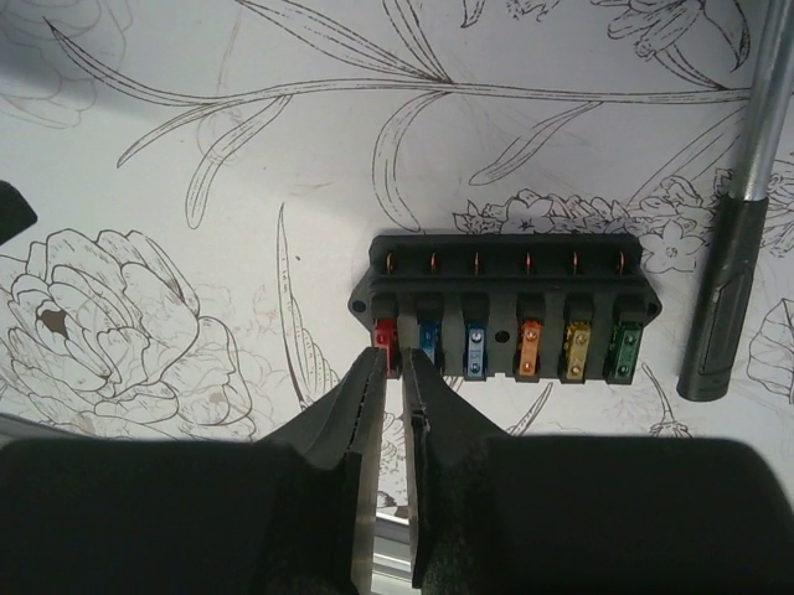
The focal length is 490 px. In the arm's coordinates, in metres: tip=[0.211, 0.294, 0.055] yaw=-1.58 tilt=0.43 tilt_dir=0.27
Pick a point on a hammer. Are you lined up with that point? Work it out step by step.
Hammer: at (731, 278)
Where the gripper would land: (390, 330)
Gap right in the image ≈ 0.112 m
Gap up in the image ≈ 0.018 m
Image right, in the arm's axes = (cos(yaw), sin(yaw)) = (cos(-1.58), sin(-1.58)) = (-0.009, -1.000)
Image up, in the arm's axes = (-sin(yaw), cos(yaw)) = (1.000, -0.009)
Move = gap right × image right + gap up × image up = 0.112 × (-0.009, -1.000) + 0.018 × (1.000, -0.009) = (0.017, -0.112) m
Target = tip + move = (0.211, 0.294) + (0.017, -0.112) = (0.228, 0.182) m
Length of the move = √(0.017² + (-0.112)²) = 0.113 m
Lined up (within 0.02 m)? 0.113 ≥ 0.02, so no
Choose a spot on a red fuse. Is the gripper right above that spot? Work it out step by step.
Red fuse: at (385, 334)
Where the gripper would land: (390, 330)
Gap right in the image ≈ -0.001 m
Gap up in the image ≈ -0.001 m
Image right, in the arm's axes = (cos(yaw), sin(yaw)) = (cos(-1.58), sin(-1.58)) = (-0.009, -1.000)
Image up, in the arm's axes = (-sin(yaw), cos(yaw)) = (1.000, -0.009)
Move = gap right × image right + gap up × image up = -0.001 × (-0.009, -1.000) + (-0.001) × (1.000, -0.009) = (-0.001, 0.001) m
Target = tip + move = (0.211, 0.294) + (-0.001, 0.001) = (0.210, 0.295) m
Length of the move = √((-0.001)² + 0.001²) = 0.001 m
Lined up (within 0.02 m)? 0.001 < 0.02, so yes
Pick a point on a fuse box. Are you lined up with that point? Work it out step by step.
Fuse box: at (501, 309)
Where the gripper would land: (390, 330)
Gap right in the image ≈ 0.037 m
Gap up in the image ≈ 0.008 m
Image right, in the arm's axes = (cos(yaw), sin(yaw)) = (cos(-1.58), sin(-1.58)) = (-0.009, -1.000)
Image up, in the arm's axes = (-sin(yaw), cos(yaw)) = (1.000, -0.009)
Move = gap right × image right + gap up × image up = 0.037 × (-0.009, -1.000) + 0.008 × (1.000, -0.009) = (0.008, -0.037) m
Target = tip + move = (0.211, 0.294) + (0.008, -0.037) = (0.219, 0.257) m
Length of the move = √(0.008² + (-0.037)²) = 0.038 m
Lined up (within 0.02 m)? 0.038 ≥ 0.02, so no
